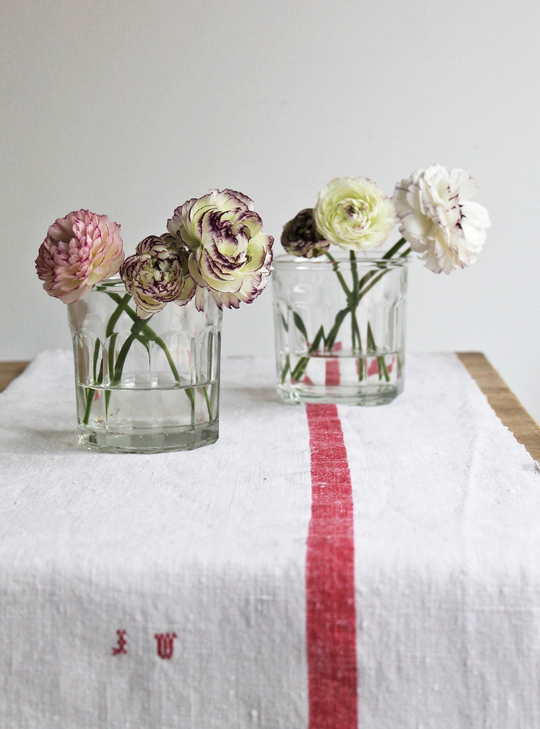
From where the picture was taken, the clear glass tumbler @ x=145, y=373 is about 65.8 cm away.
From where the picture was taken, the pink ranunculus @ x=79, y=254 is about 60.5 cm away.
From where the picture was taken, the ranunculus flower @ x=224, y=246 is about 60.7 cm away.
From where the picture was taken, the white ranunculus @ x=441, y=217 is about 67.6 cm away.
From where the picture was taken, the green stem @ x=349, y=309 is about 75.8 cm away.
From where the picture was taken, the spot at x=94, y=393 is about 66.6 cm away.
